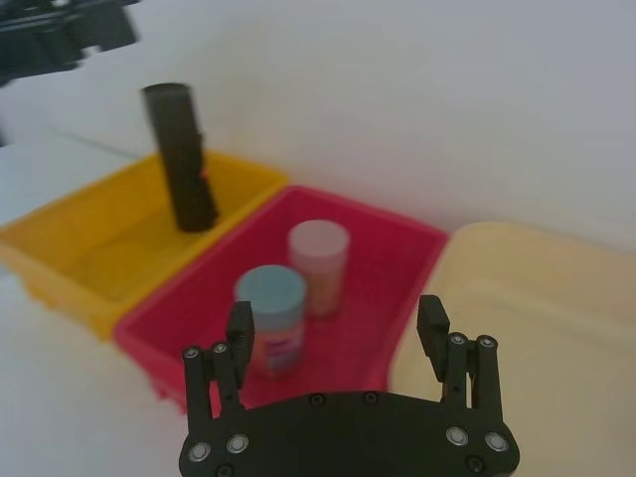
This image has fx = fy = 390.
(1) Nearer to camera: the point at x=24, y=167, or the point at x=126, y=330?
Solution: point at x=126, y=330
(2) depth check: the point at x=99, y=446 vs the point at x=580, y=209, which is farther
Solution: point at x=580, y=209
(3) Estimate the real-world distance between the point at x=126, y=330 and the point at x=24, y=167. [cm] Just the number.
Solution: 46.7
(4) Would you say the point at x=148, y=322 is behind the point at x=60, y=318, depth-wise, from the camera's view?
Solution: No.
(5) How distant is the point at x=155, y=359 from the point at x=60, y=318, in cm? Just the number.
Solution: 17.5
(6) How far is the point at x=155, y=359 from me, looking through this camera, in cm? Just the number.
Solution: 25.1
